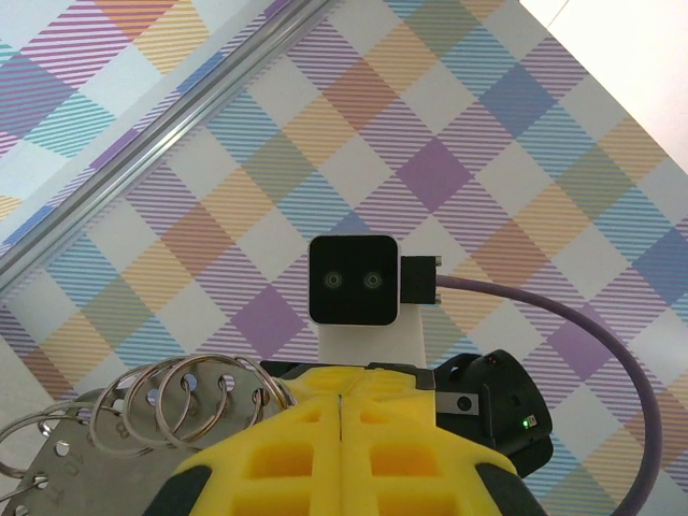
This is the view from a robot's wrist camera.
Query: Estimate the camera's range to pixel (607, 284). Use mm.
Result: Approx. 649 mm
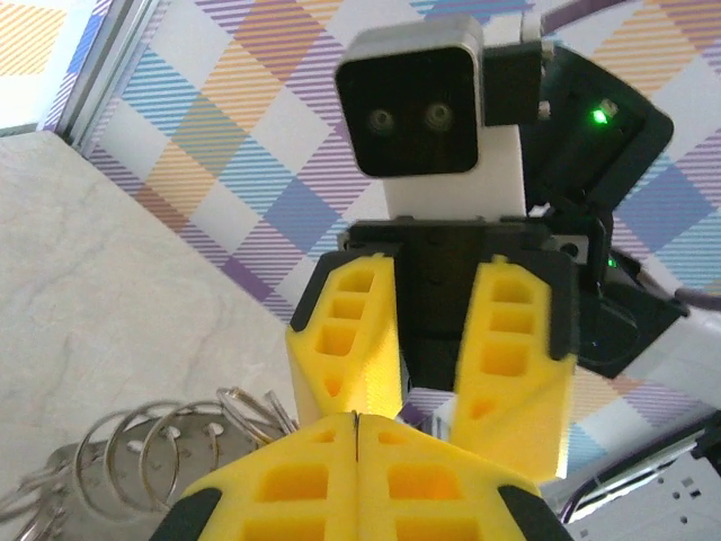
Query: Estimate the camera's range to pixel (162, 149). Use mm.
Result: Approx. 661 mm
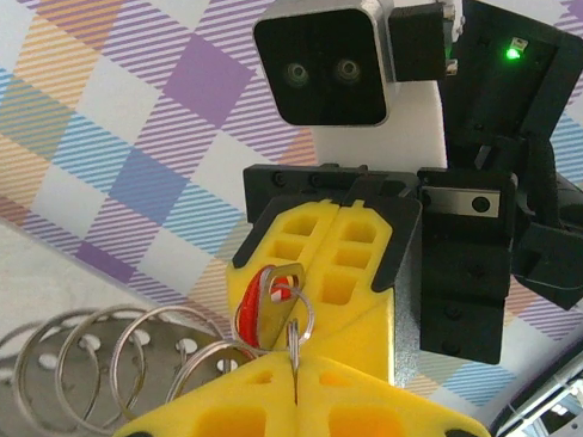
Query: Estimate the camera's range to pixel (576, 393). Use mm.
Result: Approx. 737 mm
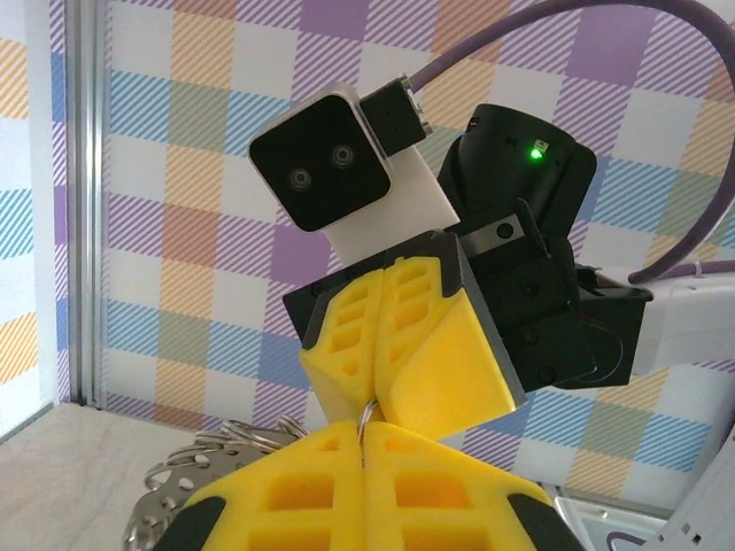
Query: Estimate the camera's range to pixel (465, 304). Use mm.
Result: Approx. 110 mm
